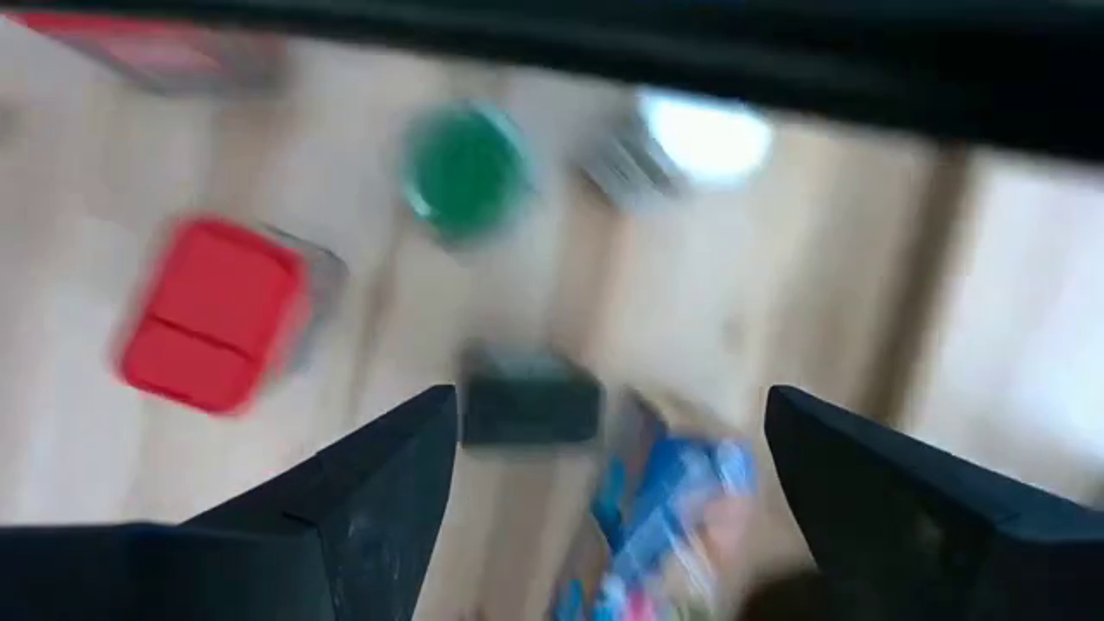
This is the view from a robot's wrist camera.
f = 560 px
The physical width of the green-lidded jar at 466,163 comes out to 4.1 cm.
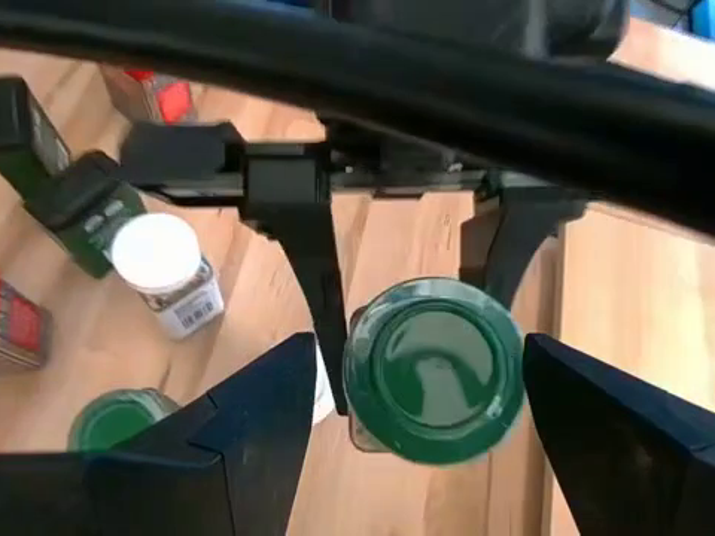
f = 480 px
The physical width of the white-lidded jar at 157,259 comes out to 3.9 cm.
